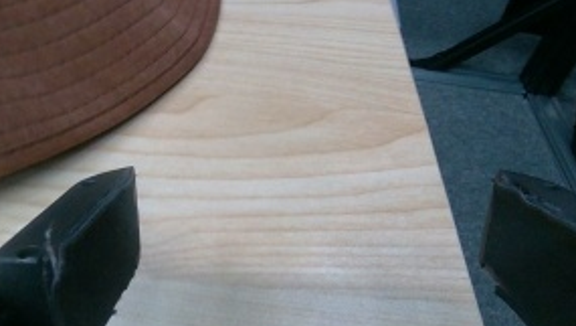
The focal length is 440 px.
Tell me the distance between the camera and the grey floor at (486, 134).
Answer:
Around 45 in
